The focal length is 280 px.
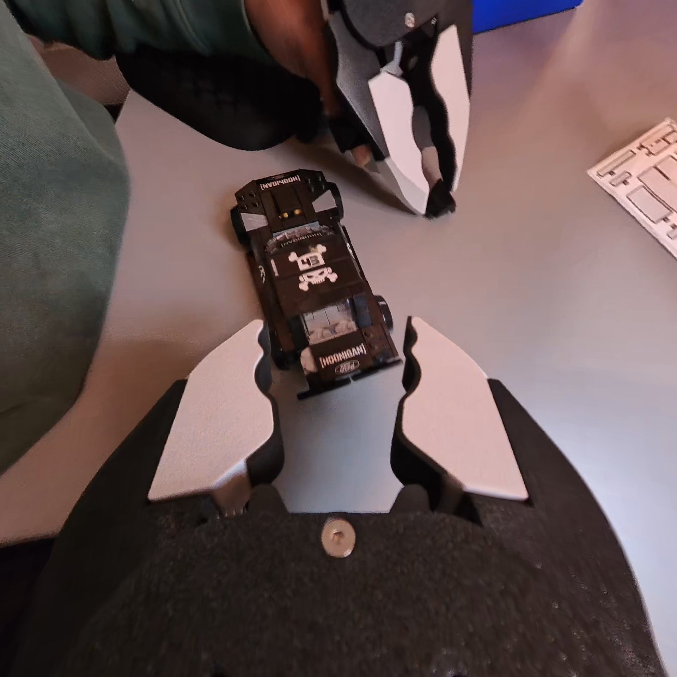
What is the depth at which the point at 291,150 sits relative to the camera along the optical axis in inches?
9.67

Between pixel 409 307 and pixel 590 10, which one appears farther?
pixel 590 10

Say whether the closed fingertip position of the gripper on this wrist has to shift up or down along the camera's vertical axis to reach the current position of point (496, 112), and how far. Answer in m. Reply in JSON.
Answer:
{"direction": "up", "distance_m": 0.202}

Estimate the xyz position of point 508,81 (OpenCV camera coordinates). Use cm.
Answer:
(16.5, -25.0, 27.6)

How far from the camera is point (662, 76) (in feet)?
0.933

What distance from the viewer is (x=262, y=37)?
18.9 cm

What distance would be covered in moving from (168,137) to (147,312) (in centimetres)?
16.2

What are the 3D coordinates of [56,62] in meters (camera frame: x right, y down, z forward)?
(-0.280, -0.275, 0.282)

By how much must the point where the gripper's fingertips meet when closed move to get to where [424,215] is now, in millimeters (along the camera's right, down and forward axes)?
(70, -92, 87)

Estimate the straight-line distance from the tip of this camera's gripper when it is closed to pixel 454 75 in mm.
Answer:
181

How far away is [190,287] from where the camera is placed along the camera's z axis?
20.8cm

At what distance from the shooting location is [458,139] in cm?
20.1

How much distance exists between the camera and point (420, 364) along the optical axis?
0.316 ft

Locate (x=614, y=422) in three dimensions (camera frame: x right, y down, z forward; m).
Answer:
(0.184, 0.056, 0.190)

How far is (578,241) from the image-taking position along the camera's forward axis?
0.750 ft

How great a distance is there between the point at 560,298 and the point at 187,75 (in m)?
0.350

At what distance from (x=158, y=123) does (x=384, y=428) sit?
317mm

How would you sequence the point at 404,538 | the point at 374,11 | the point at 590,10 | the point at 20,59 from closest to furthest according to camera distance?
1. the point at 404,538
2. the point at 374,11
3. the point at 20,59
4. the point at 590,10

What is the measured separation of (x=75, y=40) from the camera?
0.779ft

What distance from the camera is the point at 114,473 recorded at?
6.4cm

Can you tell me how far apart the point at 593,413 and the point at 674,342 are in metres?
0.089

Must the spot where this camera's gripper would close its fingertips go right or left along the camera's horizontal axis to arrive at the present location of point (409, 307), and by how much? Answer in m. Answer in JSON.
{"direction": "right", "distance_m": 0.052}

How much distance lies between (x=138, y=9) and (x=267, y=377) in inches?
11.69

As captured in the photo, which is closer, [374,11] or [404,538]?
[404,538]

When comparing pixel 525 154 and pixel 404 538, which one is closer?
pixel 404 538

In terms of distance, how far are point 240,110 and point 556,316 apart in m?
0.296

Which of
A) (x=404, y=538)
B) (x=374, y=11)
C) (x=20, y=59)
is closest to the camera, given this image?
(x=404, y=538)
